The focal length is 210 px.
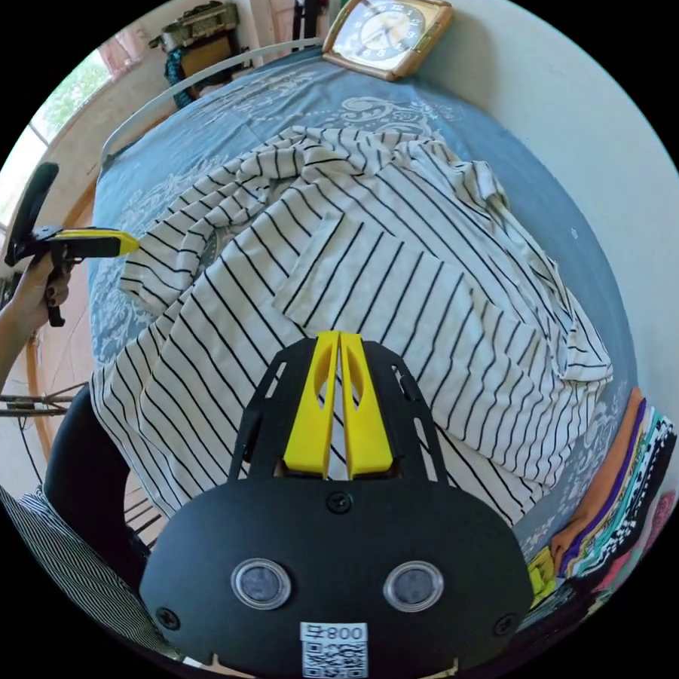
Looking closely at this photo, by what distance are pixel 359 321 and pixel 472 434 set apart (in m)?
0.209

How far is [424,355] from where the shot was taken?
0.243 metres

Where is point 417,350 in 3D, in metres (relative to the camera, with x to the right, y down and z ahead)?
(0.094, 0.012, 0.244)

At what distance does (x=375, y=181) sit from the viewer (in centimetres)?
27.8

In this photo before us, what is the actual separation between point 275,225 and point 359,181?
0.509ft

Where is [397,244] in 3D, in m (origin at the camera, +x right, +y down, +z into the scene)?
(0.076, -0.125, 0.259)

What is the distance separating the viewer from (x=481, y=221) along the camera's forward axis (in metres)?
0.252

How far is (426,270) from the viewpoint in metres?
0.253

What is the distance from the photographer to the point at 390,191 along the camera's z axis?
0.893 ft

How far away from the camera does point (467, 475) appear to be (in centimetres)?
22.0

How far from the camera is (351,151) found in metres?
0.269

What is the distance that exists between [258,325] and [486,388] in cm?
29.5

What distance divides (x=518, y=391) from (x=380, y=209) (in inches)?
12.75

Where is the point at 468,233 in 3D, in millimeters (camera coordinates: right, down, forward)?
(190, -157, 257)

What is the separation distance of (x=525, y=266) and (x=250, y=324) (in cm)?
39.7

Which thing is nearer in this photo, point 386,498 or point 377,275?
point 386,498

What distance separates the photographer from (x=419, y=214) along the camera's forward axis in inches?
10.57

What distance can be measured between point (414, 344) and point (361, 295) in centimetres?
8.6

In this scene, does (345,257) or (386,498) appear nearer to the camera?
(386,498)

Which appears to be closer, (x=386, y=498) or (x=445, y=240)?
(x=386, y=498)

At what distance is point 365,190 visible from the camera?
0.275 metres
